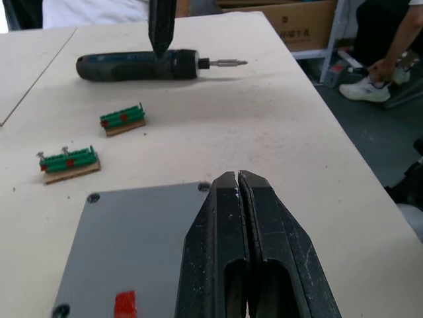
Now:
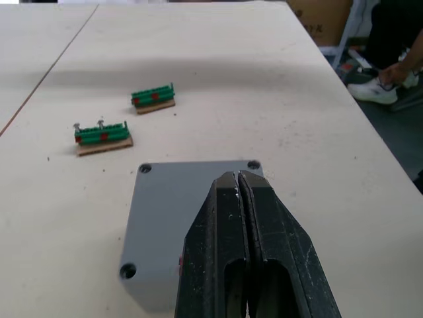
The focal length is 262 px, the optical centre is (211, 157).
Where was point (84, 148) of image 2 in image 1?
[51, 176]
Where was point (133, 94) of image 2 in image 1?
[101, 117]
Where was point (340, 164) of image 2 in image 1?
[310, 175]
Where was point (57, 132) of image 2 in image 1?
[26, 161]
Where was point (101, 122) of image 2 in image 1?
[65, 148]
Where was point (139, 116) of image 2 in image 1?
[109, 138]
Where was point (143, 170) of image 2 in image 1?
[91, 200]
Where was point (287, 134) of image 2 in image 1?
[257, 147]
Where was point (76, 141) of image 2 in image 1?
[42, 169]
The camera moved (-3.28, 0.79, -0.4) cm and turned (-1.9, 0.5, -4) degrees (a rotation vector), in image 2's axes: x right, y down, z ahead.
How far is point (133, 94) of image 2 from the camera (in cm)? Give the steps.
In image 1: (101, 117)
Lens distortion: small
Corrected for the turn = (101, 117) rotated by (1.9, -0.5, 4) degrees = (101, 100)
Shift in x = 101 - 133 = -32 px
Pixels from centre = 101 - 211 = -110 px
Depth = (focal length · move right - pixels from centre · move ahead) / shift = (262 · (-3.28) - (-110) · (-0.4)) / (-32) = (-859.36 - 44) / (-32) = -903.36 / (-32) = 28.2 cm
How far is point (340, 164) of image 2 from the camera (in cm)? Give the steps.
In image 1: (310, 175)
Lens distortion: small
Corrected for the turn = (310, 175) rotated by (1.9, -0.5, 4) degrees = (306, 173)
Shift in x = 306 - 340 = -34 px
Pixels from centre = 306 - 211 = 95 px
Depth = (focal length · move right - pixels from centre · move ahead) / shift = (262 · (-3.28) - 95 · (-0.4)) / (-34) = (-859.36 - (-38)) / (-34) = -821.36 / (-34) = 24.2 cm
